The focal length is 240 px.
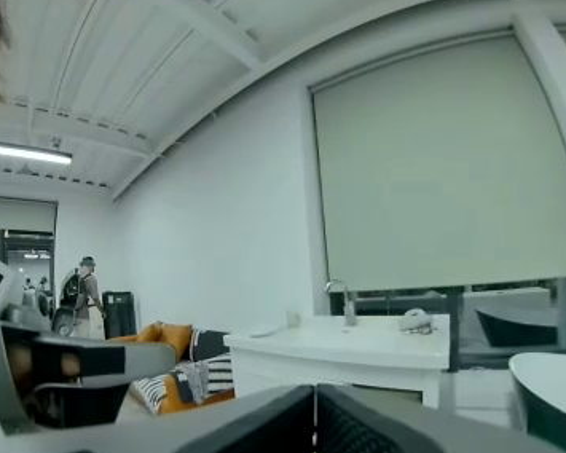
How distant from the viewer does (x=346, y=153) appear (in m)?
1.592

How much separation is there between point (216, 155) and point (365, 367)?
2.110 m

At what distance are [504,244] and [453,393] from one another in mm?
825

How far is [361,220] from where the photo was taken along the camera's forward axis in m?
1.462

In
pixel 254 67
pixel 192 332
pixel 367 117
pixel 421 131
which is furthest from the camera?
pixel 192 332

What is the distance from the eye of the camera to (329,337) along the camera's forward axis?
1.039 m

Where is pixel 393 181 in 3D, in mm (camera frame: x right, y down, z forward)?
(658, -291, 1370)

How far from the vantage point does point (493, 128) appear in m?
1.033

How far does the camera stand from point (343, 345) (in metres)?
0.836

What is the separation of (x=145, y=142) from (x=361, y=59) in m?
2.621

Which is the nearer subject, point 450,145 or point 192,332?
point 450,145

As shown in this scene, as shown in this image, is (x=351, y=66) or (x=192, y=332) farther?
(x=192, y=332)

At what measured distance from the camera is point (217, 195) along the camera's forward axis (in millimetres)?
2120

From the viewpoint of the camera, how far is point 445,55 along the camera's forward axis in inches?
48.85

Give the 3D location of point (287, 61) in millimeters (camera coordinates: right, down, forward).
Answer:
(5, -1293, 1750)

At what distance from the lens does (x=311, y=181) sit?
64.42 inches

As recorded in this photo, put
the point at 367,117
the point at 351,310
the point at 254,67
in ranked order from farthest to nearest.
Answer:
the point at 254,67
the point at 367,117
the point at 351,310

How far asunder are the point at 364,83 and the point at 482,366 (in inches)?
79.52

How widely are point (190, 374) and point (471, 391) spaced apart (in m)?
1.547

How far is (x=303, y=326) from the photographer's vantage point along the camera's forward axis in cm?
134.5

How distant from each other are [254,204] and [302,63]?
3.875 feet

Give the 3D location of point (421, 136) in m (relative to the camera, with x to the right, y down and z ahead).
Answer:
(0.817, -0.573, 1.293)

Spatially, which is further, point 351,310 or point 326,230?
point 326,230
